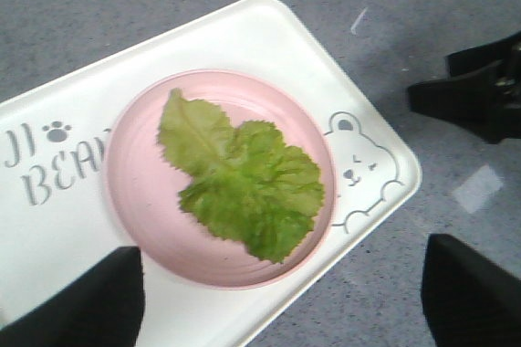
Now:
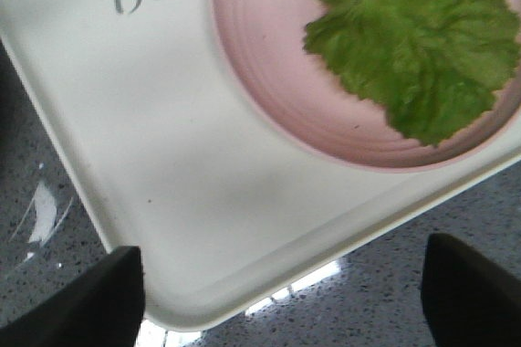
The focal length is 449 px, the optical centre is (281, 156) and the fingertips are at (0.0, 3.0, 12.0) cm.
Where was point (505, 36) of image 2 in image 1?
[312, 180]
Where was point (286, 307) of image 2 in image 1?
out of view
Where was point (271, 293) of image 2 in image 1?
out of view
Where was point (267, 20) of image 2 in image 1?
[150, 193]
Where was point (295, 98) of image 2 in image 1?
[177, 246]
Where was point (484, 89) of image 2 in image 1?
[306, 216]
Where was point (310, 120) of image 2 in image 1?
[190, 260]
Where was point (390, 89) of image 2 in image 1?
[243, 228]
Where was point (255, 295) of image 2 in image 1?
out of view
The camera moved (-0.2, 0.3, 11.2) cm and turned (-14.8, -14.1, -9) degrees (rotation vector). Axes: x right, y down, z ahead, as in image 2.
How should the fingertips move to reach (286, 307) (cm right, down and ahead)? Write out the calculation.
Match in image 1: out of view, so can't triangulate
Depth ≈ 25.4 cm
Right of the camera = (x − centre x) × depth / focal length = (286 − 281) × 25.4 / 449 = 0.3 cm
Down from the camera = (y − centre y) × depth / focal length = (307 − 156) × 25.4 / 449 = 8.5 cm
Offset = (right, down, depth) − fingertips = (0.3, 8.5, 25.4) − (0.0, 3.0, 12.0) = (0.3, 5.5, 13.4) cm
If I closed now, would that point be between the fingertips? no
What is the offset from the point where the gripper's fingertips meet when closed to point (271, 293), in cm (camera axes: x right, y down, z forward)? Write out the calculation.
Match in image 1: out of view, so can't triangulate
Depth ≈ 24.5 cm
Right of the camera = (x − centre x) × depth / focal length = (271 − 281) × 24.5 / 449 = -0.5 cm
Down from the camera = (y − centre y) × depth / focal length = (293 − 156) × 24.5 / 449 = 7.5 cm
Offset = (right, down, depth) − fingertips = (-0.5, 7.5, 24.5) − (0.0, 3.0, 12.0) = (-0.5, 4.5, 12.5) cm
If I closed now, would that point be between the fingertips? no
